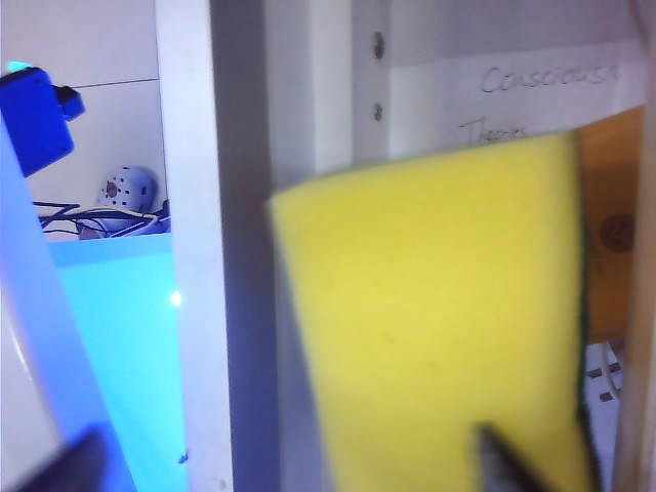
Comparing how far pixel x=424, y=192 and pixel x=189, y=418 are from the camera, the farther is pixel x=189, y=418.
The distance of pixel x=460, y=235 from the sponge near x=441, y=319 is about eighteen millimetres.
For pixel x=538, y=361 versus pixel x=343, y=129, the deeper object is pixel x=343, y=129.
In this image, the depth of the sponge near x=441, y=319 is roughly ninety-seven millimetres.
